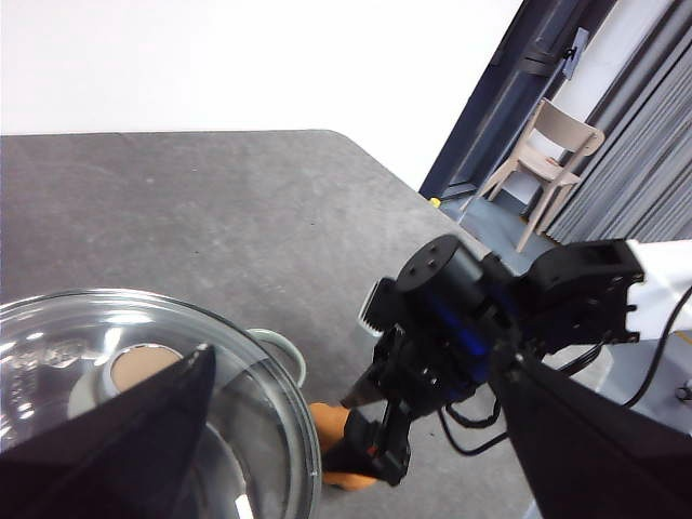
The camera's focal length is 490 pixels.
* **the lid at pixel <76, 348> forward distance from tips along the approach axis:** 0.184m
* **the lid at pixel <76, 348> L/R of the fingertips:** left
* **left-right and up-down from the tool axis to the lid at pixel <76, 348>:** left 0.192m; down 0.106m
